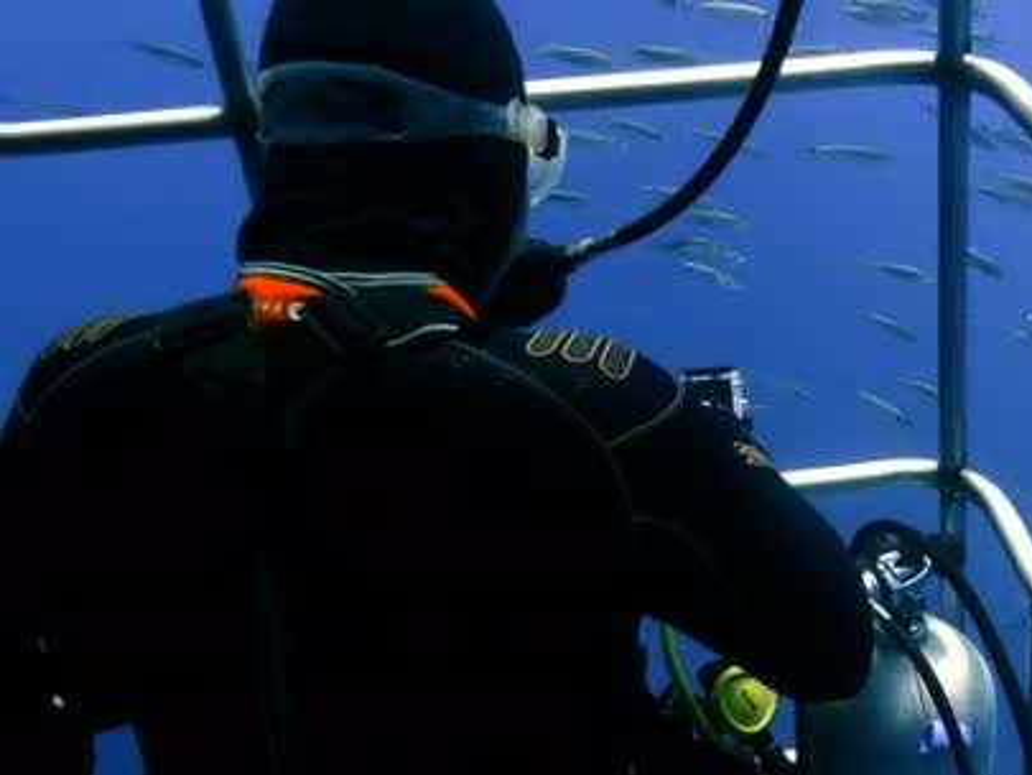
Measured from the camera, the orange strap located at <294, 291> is 1.39 m away.
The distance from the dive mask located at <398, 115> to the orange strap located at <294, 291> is 0.17 m.
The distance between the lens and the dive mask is 1.50 m.
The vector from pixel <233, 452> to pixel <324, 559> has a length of 0.08 m.
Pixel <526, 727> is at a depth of 1.45 m.
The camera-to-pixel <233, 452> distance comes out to 1.37 m.
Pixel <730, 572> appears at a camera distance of 1.47 m.
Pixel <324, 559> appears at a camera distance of 1.38 m.
